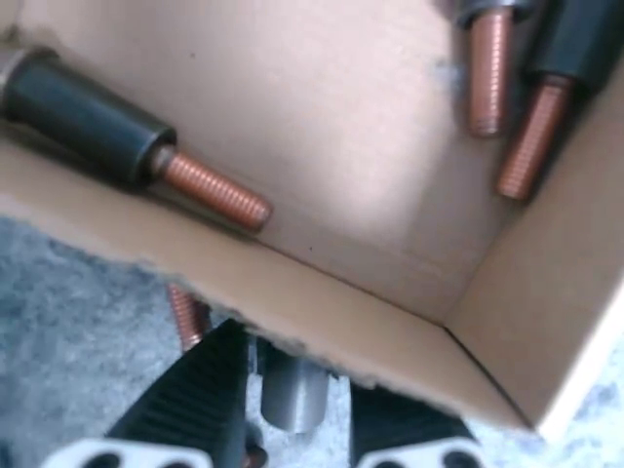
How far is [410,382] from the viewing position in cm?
7.8

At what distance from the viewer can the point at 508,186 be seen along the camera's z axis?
119 mm

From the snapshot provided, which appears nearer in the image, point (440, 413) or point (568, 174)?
point (440, 413)

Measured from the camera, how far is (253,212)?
124 mm

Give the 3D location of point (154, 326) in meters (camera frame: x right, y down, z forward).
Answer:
(-0.054, 0.029, 0.139)

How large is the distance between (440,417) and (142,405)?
0.056 metres

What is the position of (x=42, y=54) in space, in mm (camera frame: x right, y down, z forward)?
(-77, -49, 120)

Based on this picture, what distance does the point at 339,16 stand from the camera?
128mm

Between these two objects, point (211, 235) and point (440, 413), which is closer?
point (440, 413)

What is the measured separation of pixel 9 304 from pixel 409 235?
0.127 m

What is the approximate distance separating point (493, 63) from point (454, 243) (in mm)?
51

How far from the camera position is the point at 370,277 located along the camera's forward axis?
13.4 centimetres

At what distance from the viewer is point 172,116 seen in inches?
5.19

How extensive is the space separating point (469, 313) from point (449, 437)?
5.2cm

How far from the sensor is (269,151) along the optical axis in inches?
5.20

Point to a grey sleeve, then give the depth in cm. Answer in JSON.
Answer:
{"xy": [291, 395], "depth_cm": 13.0}

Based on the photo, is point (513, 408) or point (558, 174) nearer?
point (513, 408)

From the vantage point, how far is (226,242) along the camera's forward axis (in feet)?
0.396
